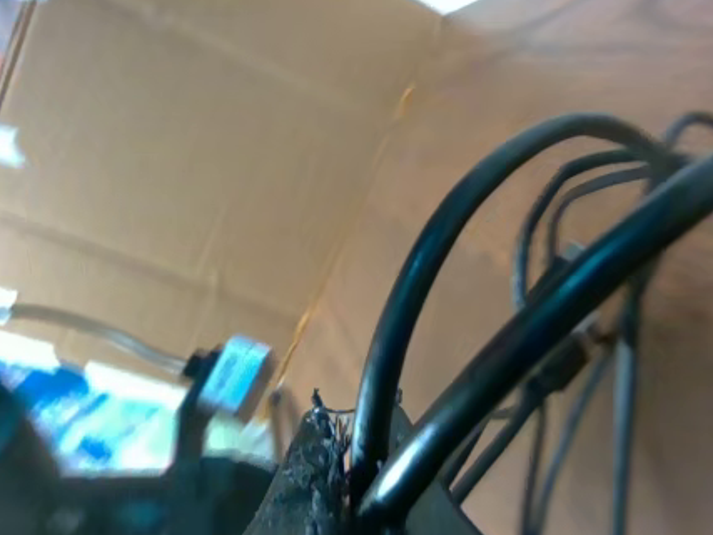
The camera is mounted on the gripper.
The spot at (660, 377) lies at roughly 12.7 in from the camera.
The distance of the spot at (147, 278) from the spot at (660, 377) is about 31.6 in.
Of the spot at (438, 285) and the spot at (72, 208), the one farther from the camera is the spot at (72, 208).
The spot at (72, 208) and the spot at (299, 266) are 15.3 in apart.
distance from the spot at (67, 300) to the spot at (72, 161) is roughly 9.2 in
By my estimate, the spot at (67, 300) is 35.3 in from the camera.
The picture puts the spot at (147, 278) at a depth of 36.2 in.
